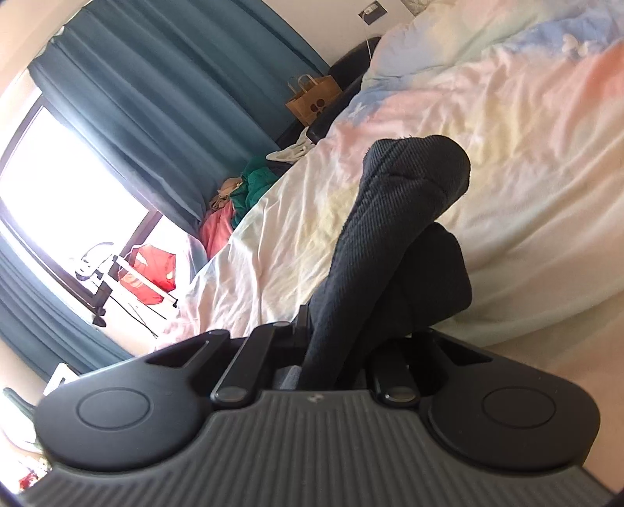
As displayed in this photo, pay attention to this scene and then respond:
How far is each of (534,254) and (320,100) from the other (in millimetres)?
1580

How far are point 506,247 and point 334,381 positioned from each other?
209 mm

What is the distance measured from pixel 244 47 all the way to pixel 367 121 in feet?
4.763

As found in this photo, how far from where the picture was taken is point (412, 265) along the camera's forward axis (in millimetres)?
90

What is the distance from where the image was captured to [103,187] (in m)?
1.547

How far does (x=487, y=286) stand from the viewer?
20.4cm

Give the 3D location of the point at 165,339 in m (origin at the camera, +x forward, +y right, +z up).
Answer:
(0.619, -0.375, -0.242)

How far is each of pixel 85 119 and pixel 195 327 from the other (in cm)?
154.6

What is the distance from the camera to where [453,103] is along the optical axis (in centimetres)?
41.7

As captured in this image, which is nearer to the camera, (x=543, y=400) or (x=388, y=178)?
(x=543, y=400)

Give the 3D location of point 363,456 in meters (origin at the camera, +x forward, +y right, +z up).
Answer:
(0.040, 0.008, -0.037)

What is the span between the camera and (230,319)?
1.577 ft

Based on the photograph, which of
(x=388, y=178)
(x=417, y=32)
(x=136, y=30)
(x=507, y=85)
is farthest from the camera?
(x=136, y=30)

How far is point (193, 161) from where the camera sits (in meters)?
1.576

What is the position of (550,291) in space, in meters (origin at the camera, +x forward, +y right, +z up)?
(0.152, 0.162, -0.034)

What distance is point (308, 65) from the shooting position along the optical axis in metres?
1.729

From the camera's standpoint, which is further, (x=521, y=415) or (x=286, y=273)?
(x=286, y=273)

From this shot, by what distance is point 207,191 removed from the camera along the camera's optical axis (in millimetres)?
1609

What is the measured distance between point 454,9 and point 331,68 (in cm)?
131.5

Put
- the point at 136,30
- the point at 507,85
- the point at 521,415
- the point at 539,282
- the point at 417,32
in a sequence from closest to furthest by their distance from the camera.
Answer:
the point at 521,415, the point at 539,282, the point at 507,85, the point at 417,32, the point at 136,30

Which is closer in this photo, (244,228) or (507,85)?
(507,85)

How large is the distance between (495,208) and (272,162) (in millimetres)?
1235

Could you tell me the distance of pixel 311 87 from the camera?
1.517 metres
